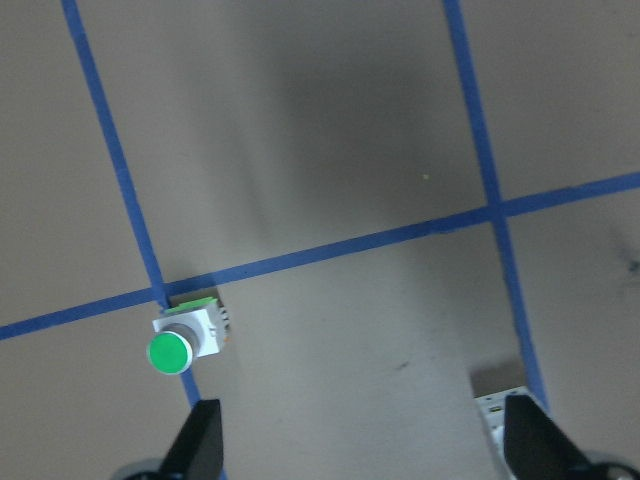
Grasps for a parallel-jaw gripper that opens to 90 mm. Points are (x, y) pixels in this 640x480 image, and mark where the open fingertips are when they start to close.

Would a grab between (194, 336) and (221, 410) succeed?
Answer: No

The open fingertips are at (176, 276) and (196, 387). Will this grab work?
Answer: Yes

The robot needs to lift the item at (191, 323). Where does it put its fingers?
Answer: [[173, 294], [201, 369]]

